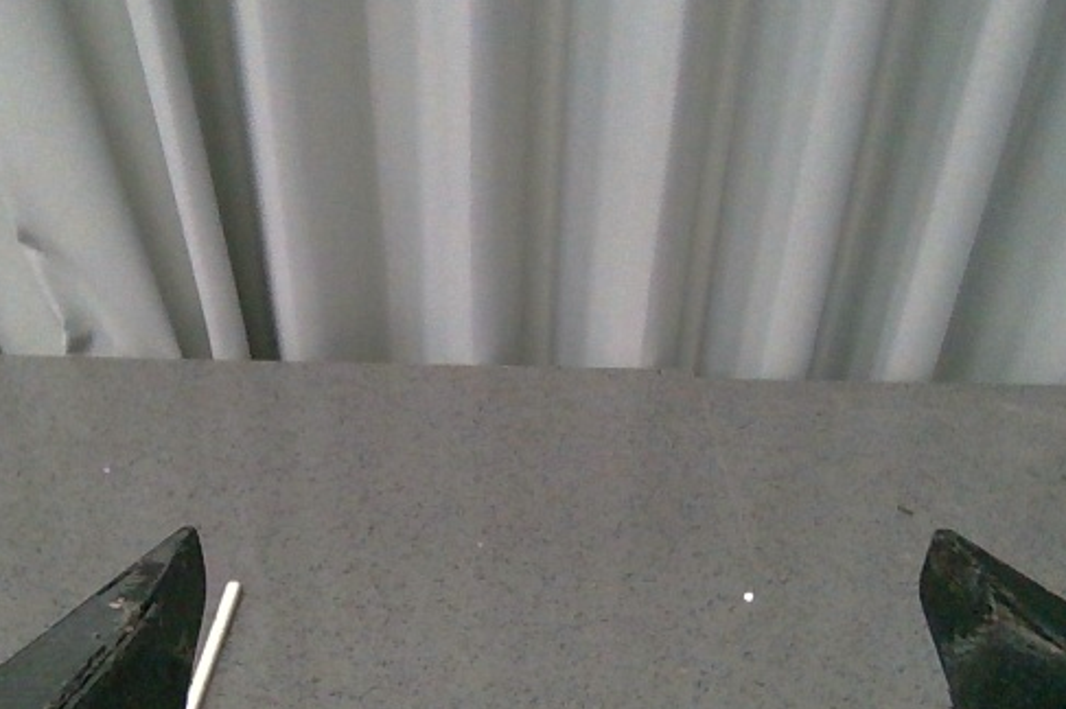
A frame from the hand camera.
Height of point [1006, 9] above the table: 267 millimeters
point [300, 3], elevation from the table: 267 millimeters
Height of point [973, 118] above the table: 197 millimeters
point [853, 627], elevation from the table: 0 millimeters
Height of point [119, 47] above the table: 240 millimeters
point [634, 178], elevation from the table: 148 millimeters
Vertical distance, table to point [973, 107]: 204 millimeters
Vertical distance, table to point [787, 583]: 0 millimeters
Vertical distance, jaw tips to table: 287 millimeters
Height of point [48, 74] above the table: 227 millimeters
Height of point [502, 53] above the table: 235 millimeters
